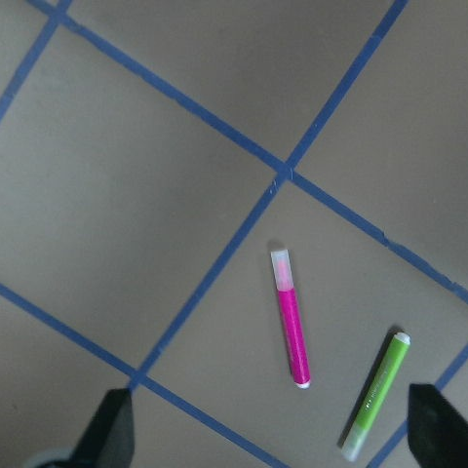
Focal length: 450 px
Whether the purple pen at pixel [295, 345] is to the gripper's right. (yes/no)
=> Yes
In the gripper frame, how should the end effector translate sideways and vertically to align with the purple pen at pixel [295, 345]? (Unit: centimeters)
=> 4.4 right, 7.4 down
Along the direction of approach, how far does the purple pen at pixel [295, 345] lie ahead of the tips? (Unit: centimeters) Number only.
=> 25.2
